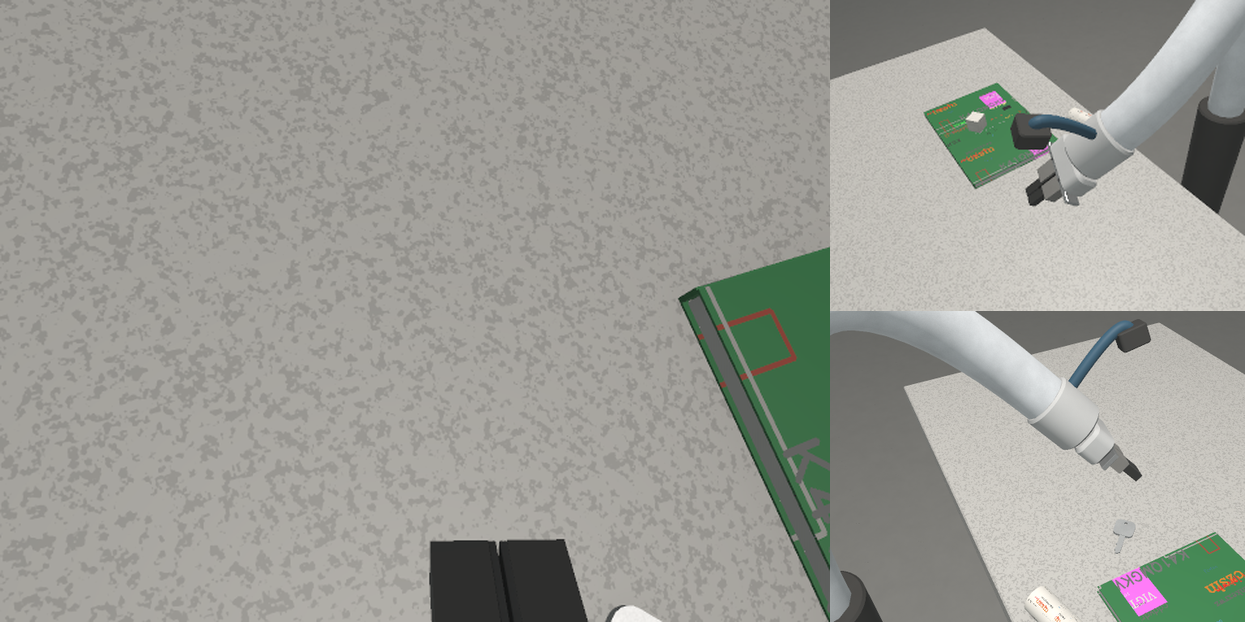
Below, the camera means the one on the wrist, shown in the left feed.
(1) Estimate how far the spot at pixel [164, 595] lies from the spot at pixel [689, 5] in the physical scene. Answer in cm.
Solution: 27 centimeters.
(2) Who is nearer to the camera, the spot at pixel [429, 42] or the spot at pixel [164, 595]?
Solution: The spot at pixel [164, 595].
(3) Checking: how far is the spot at pixel [529, 417] from my camera right now? Answer in cm.
Solution: 21 centimeters.
(4) which of the spot at pixel [437, 413] and the spot at pixel [242, 616] does the camera see from farther away
Solution: The spot at pixel [437, 413].
(5) Does the spot at pixel [189, 61] appear closer to the camera than the spot at pixel [689, 5] in this picture?
Solution: Yes.
(6) how far between the spot at pixel [437, 413] and the spot at pixel [429, 42]
Answer in cm.
Solution: 13 centimeters.
(7) Distance between the spot at pixel [529, 417] and the spot at pixel [189, 61] please
Answer in cm.
Solution: 15 centimeters.
